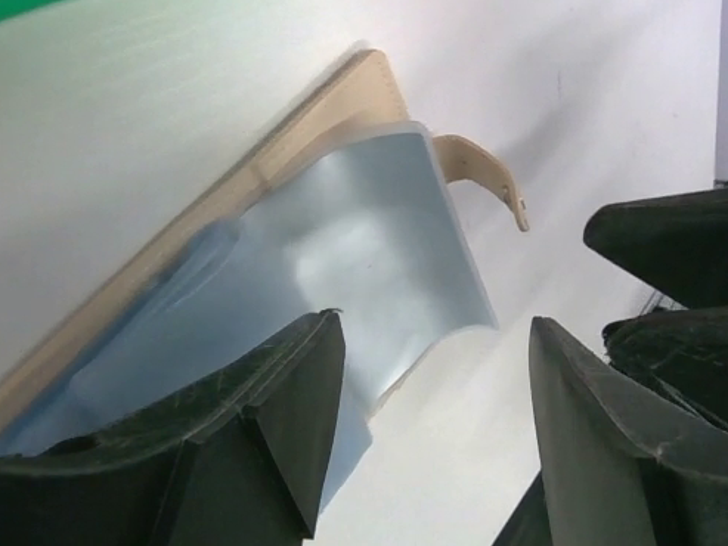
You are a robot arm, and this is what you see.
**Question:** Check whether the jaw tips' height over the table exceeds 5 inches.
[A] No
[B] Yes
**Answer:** [A] No

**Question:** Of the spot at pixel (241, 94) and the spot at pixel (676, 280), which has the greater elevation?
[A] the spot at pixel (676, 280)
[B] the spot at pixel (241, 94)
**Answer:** [A] the spot at pixel (676, 280)

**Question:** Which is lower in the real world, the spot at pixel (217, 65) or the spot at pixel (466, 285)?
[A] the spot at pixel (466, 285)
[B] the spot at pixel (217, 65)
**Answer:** [B] the spot at pixel (217, 65)

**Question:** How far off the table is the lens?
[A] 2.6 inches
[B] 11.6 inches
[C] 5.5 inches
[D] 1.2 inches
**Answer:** [C] 5.5 inches

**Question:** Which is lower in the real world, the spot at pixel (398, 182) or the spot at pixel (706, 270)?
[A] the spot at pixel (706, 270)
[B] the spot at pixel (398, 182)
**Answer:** [B] the spot at pixel (398, 182)

